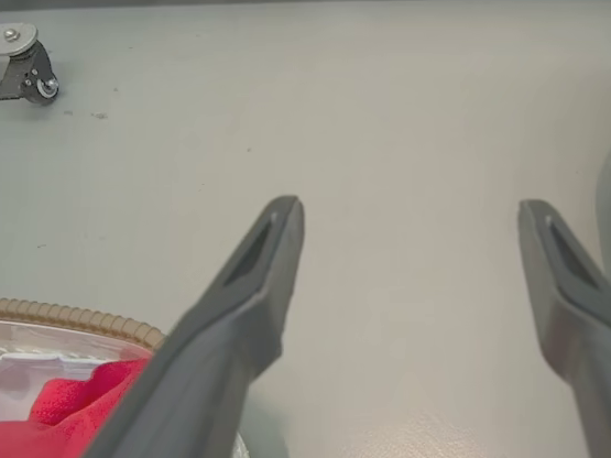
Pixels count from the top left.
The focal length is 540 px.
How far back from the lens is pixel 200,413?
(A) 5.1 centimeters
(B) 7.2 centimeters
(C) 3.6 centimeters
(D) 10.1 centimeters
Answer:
B
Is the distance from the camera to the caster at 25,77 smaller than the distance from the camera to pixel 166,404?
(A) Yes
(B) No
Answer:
B
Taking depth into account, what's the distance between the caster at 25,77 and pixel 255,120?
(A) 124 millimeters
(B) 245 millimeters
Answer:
B
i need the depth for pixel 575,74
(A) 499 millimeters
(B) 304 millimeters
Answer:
A
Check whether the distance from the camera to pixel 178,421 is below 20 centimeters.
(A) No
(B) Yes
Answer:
B
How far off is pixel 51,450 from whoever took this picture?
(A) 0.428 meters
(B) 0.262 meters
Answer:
B
